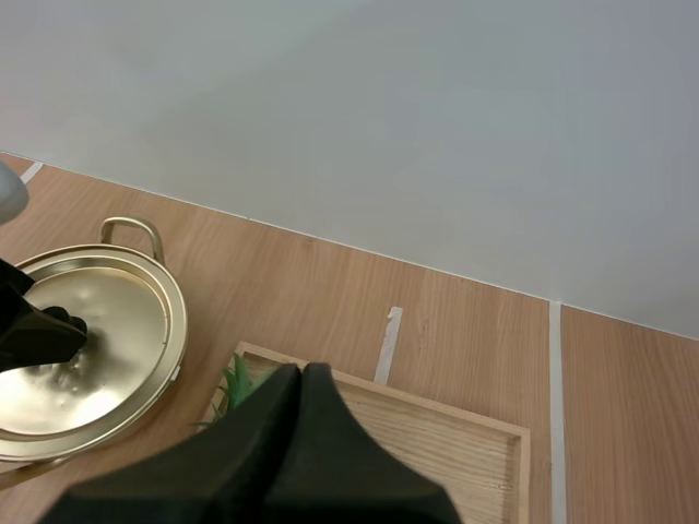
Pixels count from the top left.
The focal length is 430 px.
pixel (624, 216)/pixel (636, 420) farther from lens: pixel (636, 420)
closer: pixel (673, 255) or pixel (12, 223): pixel (673, 255)
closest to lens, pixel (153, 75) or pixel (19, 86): pixel (153, 75)
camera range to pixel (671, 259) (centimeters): 36
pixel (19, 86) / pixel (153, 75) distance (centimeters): 16
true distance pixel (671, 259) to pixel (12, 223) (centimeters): 64
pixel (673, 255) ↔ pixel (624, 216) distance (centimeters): 7
